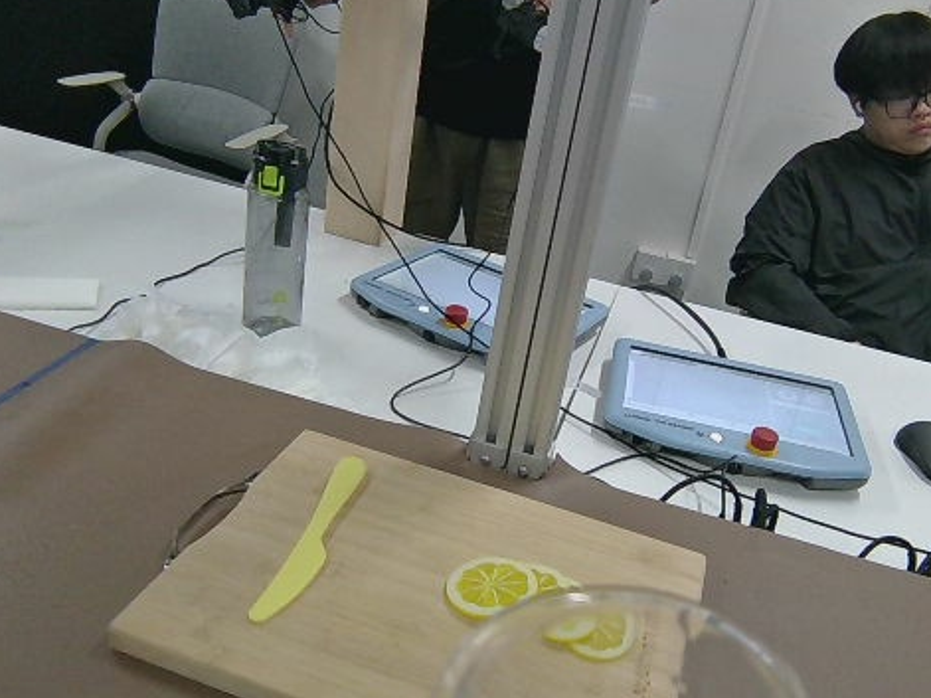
[INFO] the bottle longest visible dimension: 22.3 centimeters
[INFO] distance from camera to the wooden board near column 348, row 661: 53.4 centimeters
[INFO] depth reading for the bottle: 102.2 centimeters
[INFO] the bottle grasp width: 6.9 centimeters
